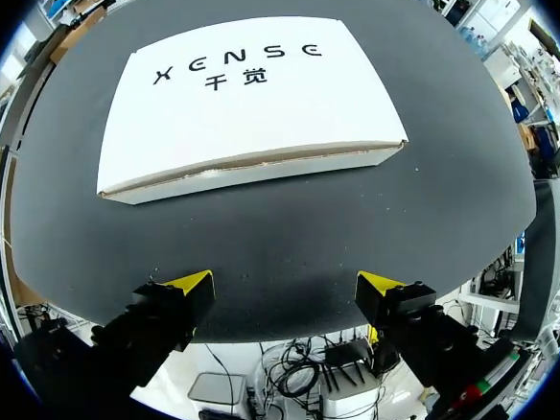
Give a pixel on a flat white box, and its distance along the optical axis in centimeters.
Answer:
(249,97), 9.8 centimeters

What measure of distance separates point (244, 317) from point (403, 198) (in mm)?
147

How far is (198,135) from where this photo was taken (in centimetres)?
9.5

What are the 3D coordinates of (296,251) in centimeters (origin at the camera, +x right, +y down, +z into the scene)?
(1.1, 2.7, 13.0)

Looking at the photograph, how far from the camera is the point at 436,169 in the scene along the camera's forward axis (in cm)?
14.3

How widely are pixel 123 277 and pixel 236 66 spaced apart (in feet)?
0.580

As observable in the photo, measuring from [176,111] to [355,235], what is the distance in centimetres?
13.9

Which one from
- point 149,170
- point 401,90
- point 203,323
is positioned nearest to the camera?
point 149,170

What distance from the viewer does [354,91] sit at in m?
0.101

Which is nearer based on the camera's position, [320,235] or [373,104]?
[373,104]

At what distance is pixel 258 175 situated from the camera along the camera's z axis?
0.121 m

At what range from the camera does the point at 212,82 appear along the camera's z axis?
100mm

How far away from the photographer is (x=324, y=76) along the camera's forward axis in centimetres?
10.2

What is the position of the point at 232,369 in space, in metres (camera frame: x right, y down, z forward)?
(-0.220, 0.730, 0.693)

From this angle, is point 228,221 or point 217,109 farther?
point 228,221

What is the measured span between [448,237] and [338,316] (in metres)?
0.121

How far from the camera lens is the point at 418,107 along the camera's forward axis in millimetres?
151

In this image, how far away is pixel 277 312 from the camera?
125 mm
